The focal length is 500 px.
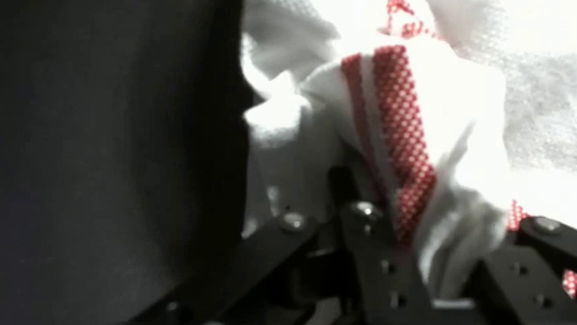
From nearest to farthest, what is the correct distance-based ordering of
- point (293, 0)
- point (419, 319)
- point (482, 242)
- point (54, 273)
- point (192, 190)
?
point (419, 319), point (482, 242), point (293, 0), point (54, 273), point (192, 190)

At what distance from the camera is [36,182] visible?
0.17 metres

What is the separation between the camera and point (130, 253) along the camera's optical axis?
0.20 metres

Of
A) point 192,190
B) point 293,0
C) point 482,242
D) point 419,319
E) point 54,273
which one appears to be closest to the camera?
point 419,319

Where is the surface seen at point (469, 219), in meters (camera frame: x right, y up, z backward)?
(0.041, -0.013, -0.115)

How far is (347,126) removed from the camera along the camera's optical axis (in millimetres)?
136

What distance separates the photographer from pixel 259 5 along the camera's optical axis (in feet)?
0.50

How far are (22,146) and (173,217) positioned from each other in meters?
0.06

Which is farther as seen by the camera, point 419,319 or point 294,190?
point 294,190

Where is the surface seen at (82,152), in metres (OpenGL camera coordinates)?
(-0.077, 0.004, -0.185)

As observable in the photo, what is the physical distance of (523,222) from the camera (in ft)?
0.41

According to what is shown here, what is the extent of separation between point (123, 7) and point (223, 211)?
0.09 meters

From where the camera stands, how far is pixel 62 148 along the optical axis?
0.18m

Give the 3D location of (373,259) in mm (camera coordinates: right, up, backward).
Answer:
(17, -20, -101)

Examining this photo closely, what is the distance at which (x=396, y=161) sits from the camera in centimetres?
12.3

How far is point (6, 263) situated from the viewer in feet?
0.54

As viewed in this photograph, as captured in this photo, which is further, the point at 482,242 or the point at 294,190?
the point at 294,190

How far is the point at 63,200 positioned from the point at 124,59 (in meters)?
0.06

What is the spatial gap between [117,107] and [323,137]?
88 millimetres

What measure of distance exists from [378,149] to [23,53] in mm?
119

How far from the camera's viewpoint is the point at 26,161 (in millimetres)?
170

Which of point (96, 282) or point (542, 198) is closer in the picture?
point (542, 198)

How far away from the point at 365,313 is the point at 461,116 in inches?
2.39
